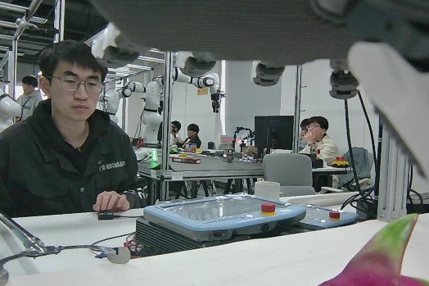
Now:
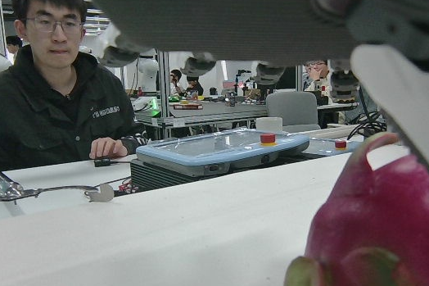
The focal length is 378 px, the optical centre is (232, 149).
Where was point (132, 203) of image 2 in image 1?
[146, 267]
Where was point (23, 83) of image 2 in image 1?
[38, 134]
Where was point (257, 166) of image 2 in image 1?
[257, 235]
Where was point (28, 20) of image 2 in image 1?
[54, 78]
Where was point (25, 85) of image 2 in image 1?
[40, 136]
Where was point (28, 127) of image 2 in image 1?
[37, 176]
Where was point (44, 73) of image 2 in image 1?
[60, 126]
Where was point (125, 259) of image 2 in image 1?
out of view
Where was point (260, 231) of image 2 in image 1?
out of view
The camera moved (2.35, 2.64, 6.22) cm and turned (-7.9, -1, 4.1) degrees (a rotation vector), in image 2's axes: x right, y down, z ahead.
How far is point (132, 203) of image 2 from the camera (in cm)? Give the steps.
Match in image 1: (146, 267)
Lens distortion: small
Corrected for the turn = (146, 267) rotated by (7.9, 1, -4.1) degrees = (162, 217)
Shift in x = 162 - 132 = 30 px
Pixels from centre = 162 - 232 = -70 px
Depth = (focal length × move right - pixels from centre × move ahead) / shift = (378 × 2.35 - (-70) × 6.22) / 30 = (888.3 - (-435.4)) / 30 = 1323.7 / 30 = 44.1 cm
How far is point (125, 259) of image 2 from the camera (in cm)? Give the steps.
Match in image 1: out of view, so can't triangulate
Depth by eye ≈ 30.2 cm
